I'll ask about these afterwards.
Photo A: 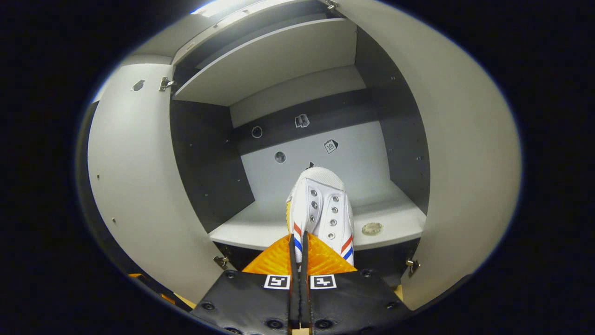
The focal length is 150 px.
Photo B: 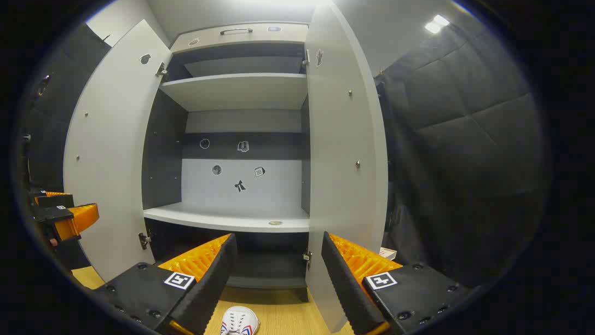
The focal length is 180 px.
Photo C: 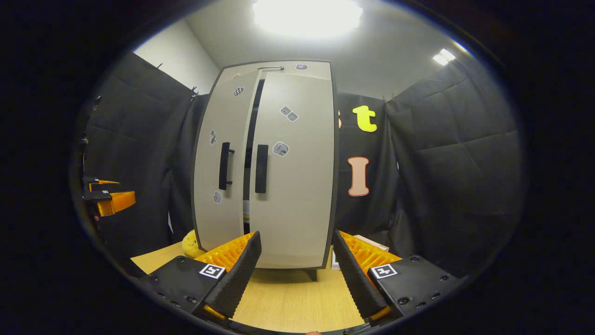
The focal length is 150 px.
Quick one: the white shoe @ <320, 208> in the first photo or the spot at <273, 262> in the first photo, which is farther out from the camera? the white shoe @ <320, 208> in the first photo
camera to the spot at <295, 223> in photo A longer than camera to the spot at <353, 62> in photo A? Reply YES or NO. NO
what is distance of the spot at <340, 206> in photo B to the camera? 0.216m
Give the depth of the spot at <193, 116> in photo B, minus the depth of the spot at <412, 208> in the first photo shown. 0.397m
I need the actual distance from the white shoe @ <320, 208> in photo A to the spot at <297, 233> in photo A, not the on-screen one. 0.041m
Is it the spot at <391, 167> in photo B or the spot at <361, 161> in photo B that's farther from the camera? the spot at <391, 167> in photo B
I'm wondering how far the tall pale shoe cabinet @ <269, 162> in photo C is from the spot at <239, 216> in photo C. 0.189m
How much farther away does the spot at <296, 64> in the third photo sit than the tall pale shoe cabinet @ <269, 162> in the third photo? 0.113m
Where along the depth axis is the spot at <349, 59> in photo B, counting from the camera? 0.171m
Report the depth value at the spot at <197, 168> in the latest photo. 0.449m
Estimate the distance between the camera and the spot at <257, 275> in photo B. 0.388m
